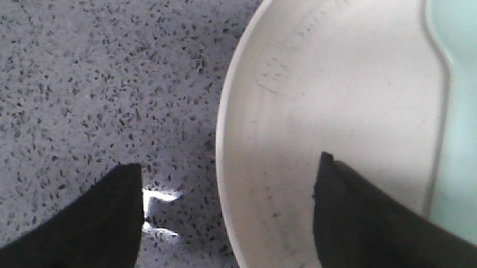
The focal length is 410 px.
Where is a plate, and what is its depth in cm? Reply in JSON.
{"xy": [336, 70], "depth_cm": 17.8}
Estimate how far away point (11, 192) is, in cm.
18.4
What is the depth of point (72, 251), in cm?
7.2
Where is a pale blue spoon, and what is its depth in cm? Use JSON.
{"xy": [458, 4], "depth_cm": 17.2}
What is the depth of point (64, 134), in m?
0.186
